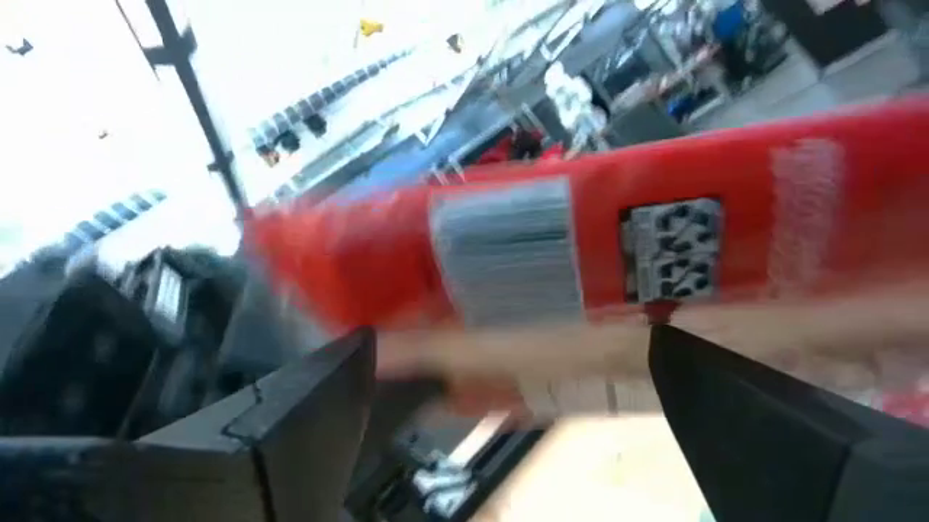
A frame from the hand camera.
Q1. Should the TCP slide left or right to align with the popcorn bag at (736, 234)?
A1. To bring the tool in line with the popcorn bag at (736, 234), nudge it right.

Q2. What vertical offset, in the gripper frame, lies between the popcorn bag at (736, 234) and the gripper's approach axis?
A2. In tool coordinates, the vertical delta from the gripper's pointing axis to the popcorn bag at (736, 234) is 2.9 cm up.

